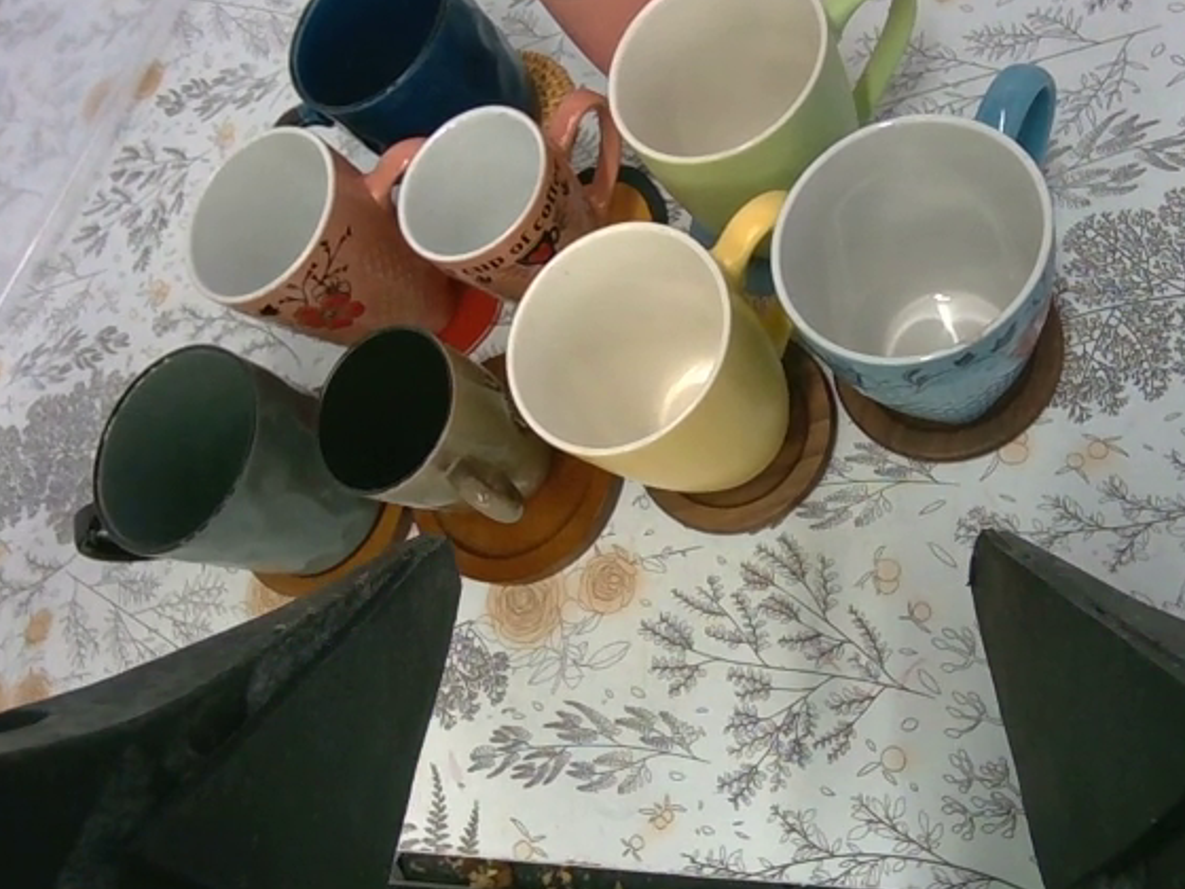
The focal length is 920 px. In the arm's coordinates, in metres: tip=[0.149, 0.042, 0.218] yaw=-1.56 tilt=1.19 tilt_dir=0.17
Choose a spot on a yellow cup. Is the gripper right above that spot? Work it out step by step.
Yellow cup: at (650, 392)
Spot straight below the gripper: (926, 641)
Gap right in the picture: about -0.102 m
Gap up in the picture: about 0.102 m
Picture right, in the arm's axes = (cos(yaw), sin(yaw)) = (cos(-1.56), sin(-1.56)) = (0.011, -1.000)
Picture up, in the arm's axes = (-sin(yaw), cos(yaw)) = (1.000, 0.011)
Move = gap right * picture right + gap up * picture up = -0.102 * (0.011, -1.000) + 0.102 * (1.000, 0.011) = (0.101, 0.103) m
Target = tip + move = (0.149, 0.042) + (0.101, 0.103) = (0.250, 0.145) m
Distance to move = sqrt(0.101^2 + 0.103^2) = 0.144 m
Lined up (within 0.02 m)? 0.144 >= 0.02, so no
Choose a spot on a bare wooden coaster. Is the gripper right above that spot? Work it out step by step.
Bare wooden coaster: at (513, 555)
Spot straight below the gripper: (926, 641)
Gap right in the picture: about -0.176 m
Gap up in the picture: about 0.041 m
Picture right, in the arm's axes = (cos(yaw), sin(yaw)) = (cos(-1.56), sin(-1.56)) = (0.011, -1.000)
Picture up, in the arm's axes = (-sin(yaw), cos(yaw)) = (1.000, 0.011)
Move = gap right * picture right + gap up * picture up = -0.176 * (0.011, -1.000) + 0.041 * (1.000, 0.011) = (0.039, 0.176) m
Target = tip + move = (0.149, 0.042) + (0.039, 0.176) = (0.188, 0.218) m
Distance to move = sqrt(0.039^2 + 0.176^2) = 0.180 m
Lined up (within 0.02 m)? 0.180 >= 0.02, so no
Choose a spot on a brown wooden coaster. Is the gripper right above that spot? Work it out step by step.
Brown wooden coaster: at (930, 441)
Spot straight below the gripper: (926, 641)
Gap right in the picture: about 0.007 m
Gap up in the picture: about 0.076 m
Picture right, in the arm's axes = (cos(yaw), sin(yaw)) = (cos(-1.56), sin(-1.56)) = (0.011, -1.000)
Picture up, in the arm's axes = (-sin(yaw), cos(yaw)) = (1.000, 0.011)
Move = gap right * picture right + gap up * picture up = 0.007 * (0.011, -1.000) + 0.076 * (1.000, 0.011) = (0.076, -0.006) m
Target = tip + move = (0.149, 0.042) + (0.076, -0.006) = (0.225, 0.036) m
Distance to move = sqrt(0.076^2 + (-0.006)^2) = 0.076 m
Lined up (within 0.02 m)? 0.076 >= 0.02, so no
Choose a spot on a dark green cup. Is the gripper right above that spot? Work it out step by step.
Dark green cup: at (225, 413)
Spot straight below the gripper: (926, 641)
Gap right in the picture: about -0.296 m
Gap up in the picture: about 0.104 m
Picture right, in the arm's axes = (cos(yaw), sin(yaw)) = (cos(-1.56), sin(-1.56)) = (0.011, -1.000)
Picture up, in the arm's axes = (-sin(yaw), cos(yaw)) = (1.000, 0.011)
Move = gap right * picture right + gap up * picture up = -0.296 * (0.011, -1.000) + 0.104 * (1.000, 0.011) = (0.101, 0.297) m
Target = tip + move = (0.149, 0.042) + (0.101, 0.297) = (0.250, 0.339) m
Distance to move = sqrt(0.101^2 + 0.297^2) = 0.314 m
Lined up (within 0.02 m)? 0.314 >= 0.02, so no
